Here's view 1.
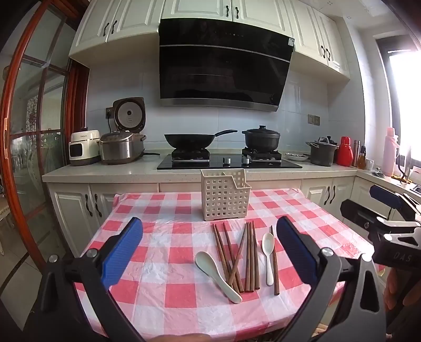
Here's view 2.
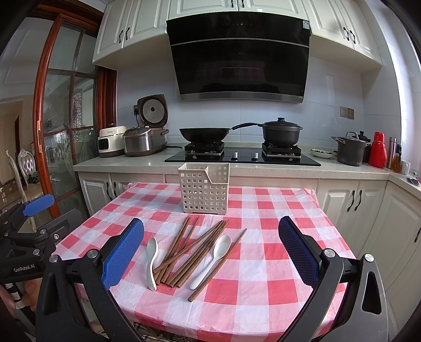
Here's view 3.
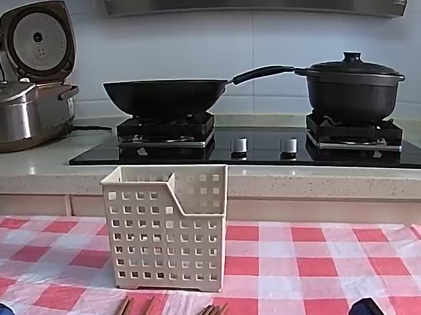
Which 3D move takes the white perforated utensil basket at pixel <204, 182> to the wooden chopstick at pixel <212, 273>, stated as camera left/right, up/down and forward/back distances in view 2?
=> right 2 centimetres, down 17 centimetres and back 19 centimetres
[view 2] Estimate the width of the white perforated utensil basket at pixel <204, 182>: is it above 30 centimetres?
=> no
